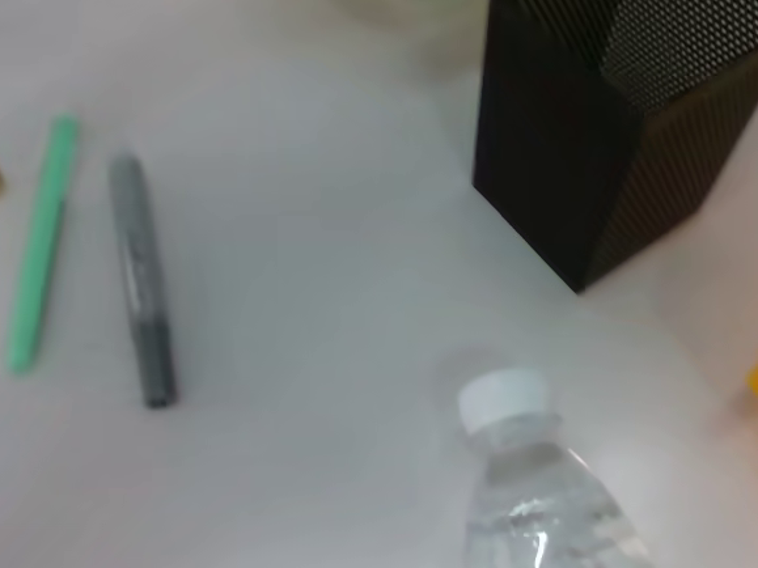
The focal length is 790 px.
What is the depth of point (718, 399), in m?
0.303
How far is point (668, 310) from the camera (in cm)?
32.0
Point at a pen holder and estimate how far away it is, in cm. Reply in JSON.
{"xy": [627, 110], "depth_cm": 22.9}
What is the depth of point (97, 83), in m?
0.376
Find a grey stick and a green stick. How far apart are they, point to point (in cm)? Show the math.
Grey stick: at (142, 293), depth ≈ 31.2 cm
Green stick: at (38, 241), depth ≈ 32.4 cm
Gap across the image ≈ 5.1 cm
Depth gap = 32.4 − 31.2 = 1.2 cm
Distance = √(gap across the image² + depth gap²) = √(5.1² + 1.2²) = 5.2 cm
